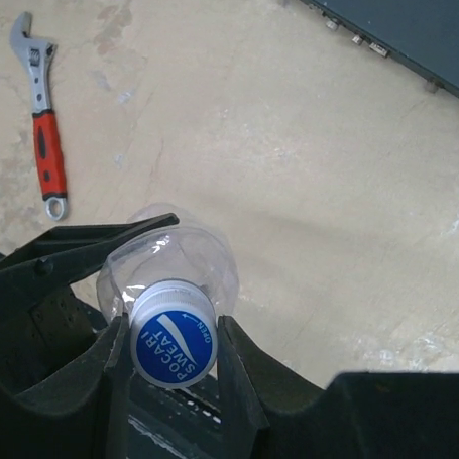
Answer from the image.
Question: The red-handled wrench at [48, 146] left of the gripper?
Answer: Yes

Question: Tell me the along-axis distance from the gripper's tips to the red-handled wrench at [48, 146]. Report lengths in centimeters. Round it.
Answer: Only counting the approach direction, the red-handled wrench at [48, 146] is forward of the fingertip plane by 37 centimeters.

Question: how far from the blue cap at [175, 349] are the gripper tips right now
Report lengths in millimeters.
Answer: Measured at the fingertips, my distance to the blue cap at [175, 349] is 20 millimeters.

